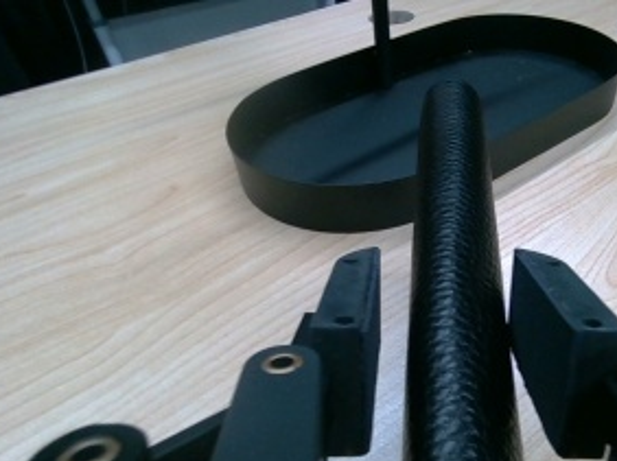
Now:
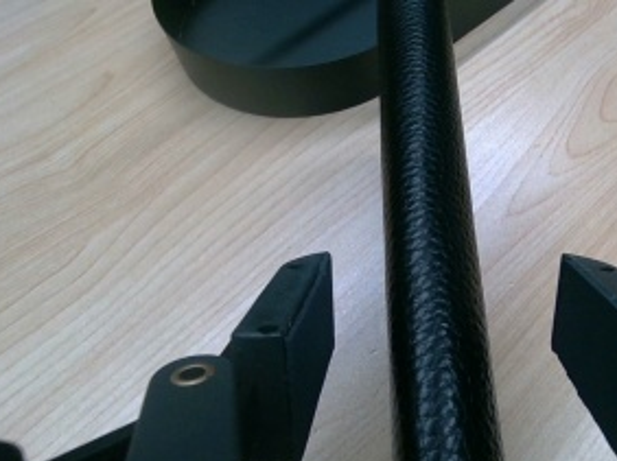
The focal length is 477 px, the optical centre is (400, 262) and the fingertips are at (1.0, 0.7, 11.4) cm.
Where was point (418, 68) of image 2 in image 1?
[455, 167]
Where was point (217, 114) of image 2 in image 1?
[265, 225]
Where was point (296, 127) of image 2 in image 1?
[337, 242]
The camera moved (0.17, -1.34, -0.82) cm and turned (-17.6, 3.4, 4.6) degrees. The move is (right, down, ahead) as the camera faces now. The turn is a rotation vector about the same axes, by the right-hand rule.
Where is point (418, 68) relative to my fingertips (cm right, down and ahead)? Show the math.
Same point in image 1: (455, 167)
Lens distortion: small
With the camera's turn undone = (455, 167) rotated by (17.6, -3.4, -4.6) degrees = (416, -4)
Parallax in y = -4 − 68 = -72 px
Pixels from centre = -4 − 262 = -266 px
Depth = (focal length × move down − pixels from centre × move ahead) / parallax = (477 × (-1.34) − (-266) × (-0.82)) / (-72) = (-639.18 − 218.12) / (-72) = -857.3 / (-72) = 11.9 cm
Right of the camera = (x − centre x) × depth / focal length = (418 − 400) × 11.9 / 477 = 0.4 cm
Down from the camera = (y − centre y) × depth / focal length = (68 − 262) × 11.9 / 477 = -4.8 cm
Offset = (right, down, depth) − fingertips = (0.4, -4.8, 11.9) − (1.0, 0.7, 11.4) = (-0.6, -5.5, 0.5) cm
Between the fingers? no
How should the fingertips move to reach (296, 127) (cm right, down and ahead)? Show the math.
Same point in image 1: (337, 242)
Lens distortion: small
With the camera's turn undone = (337, 242) rotated by (17.6, -3.4, -4.6) degrees = (295, 94)
Parallax in y = 94 − 127 = -33 px
Pixels from centre = 94 − 262 = -168 px
Depth = (focal length × move down − pixels from centre × move ahead) / parallax = (477 × (-1.34) − (-168) × (-0.82)) / (-33) = (-639.18 − 137.76) / (-33) = -776.94 / (-33) = 23.5 cm
Right of the camera = (x − centre x) × depth / focal length = (296 − 400) × 23.5 / 477 = -5.1 cm
Down from the camera = (y − centre y) × depth / focal length = (127 − 262) × 23.5 / 477 = -6.7 cm
Offset = (right, down, depth) − fingertips = (-5.1, -6.7, 23.5) − (1.0, 0.7, 11.4) = (-6.1, -7.4, 12.1) cm
Between the fingers? no
